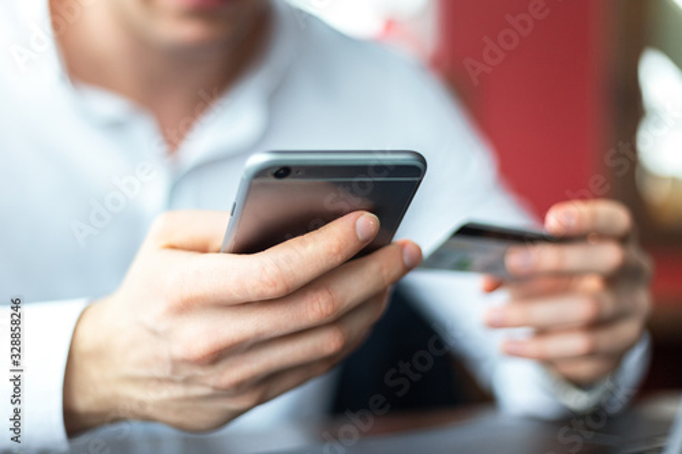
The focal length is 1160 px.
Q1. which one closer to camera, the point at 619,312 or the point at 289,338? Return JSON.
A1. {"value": "point at 289,338"}

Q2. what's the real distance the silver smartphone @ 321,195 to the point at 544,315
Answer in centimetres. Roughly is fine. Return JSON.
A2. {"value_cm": 19}

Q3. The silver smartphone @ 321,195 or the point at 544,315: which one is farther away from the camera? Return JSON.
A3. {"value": "point at 544,315"}

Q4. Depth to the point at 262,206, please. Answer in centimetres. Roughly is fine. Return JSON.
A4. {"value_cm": 40}

